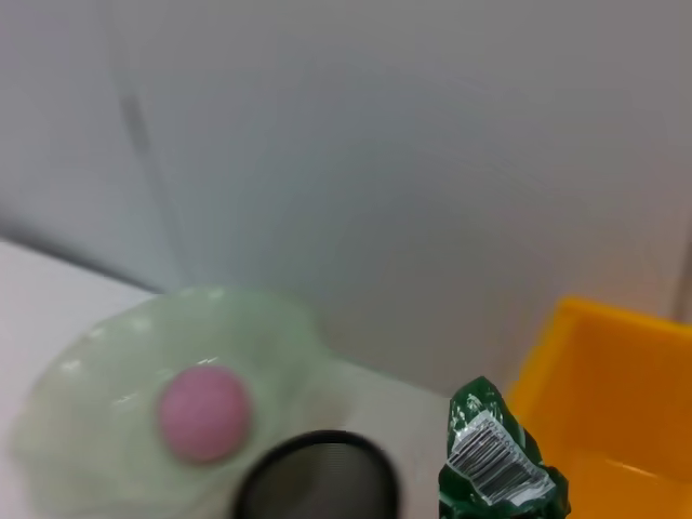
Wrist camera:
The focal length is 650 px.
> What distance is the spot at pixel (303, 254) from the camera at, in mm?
Around 488 mm.
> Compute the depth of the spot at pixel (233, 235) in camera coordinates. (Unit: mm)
Around 527 mm.
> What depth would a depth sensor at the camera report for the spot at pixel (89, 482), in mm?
About 449 mm from the camera.
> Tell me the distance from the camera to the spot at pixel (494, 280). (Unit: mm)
About 400 mm from the camera.
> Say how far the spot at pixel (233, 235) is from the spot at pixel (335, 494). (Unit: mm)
237 mm or so.
